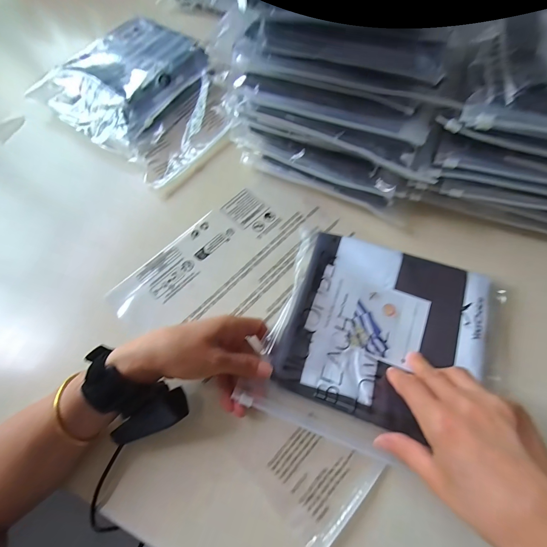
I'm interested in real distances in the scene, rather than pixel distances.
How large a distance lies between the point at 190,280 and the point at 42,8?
107.4 centimetres

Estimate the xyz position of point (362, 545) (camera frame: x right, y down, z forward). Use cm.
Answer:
(7.7, 23.6, 25.2)

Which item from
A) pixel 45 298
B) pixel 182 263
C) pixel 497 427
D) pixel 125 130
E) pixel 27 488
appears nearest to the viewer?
pixel 497 427

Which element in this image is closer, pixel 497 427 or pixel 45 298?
pixel 497 427

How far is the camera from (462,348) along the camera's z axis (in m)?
0.296

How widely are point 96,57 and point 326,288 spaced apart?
595mm

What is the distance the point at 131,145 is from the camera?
46.6cm

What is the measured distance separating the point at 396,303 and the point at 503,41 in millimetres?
289

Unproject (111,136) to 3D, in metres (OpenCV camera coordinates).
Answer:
(-0.259, -0.218, 0.464)

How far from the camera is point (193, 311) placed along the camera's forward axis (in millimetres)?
348

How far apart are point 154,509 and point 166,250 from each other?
0.277 m

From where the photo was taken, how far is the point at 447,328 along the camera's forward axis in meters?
0.307

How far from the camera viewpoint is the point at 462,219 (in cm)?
39.4

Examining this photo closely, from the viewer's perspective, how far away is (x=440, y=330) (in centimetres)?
30.7

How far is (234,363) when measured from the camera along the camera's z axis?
266mm

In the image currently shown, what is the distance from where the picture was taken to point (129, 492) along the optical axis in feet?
0.887

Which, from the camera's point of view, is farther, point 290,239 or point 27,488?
point 290,239

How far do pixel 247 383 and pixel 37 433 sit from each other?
17.8 cm

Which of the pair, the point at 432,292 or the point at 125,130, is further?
the point at 125,130

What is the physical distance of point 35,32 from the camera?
86.6cm

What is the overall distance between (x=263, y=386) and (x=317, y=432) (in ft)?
0.226

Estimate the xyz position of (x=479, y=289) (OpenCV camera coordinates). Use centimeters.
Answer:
(22.5, 1.7, 31.8)

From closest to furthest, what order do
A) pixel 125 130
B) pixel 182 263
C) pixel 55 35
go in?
1. pixel 182 263
2. pixel 125 130
3. pixel 55 35
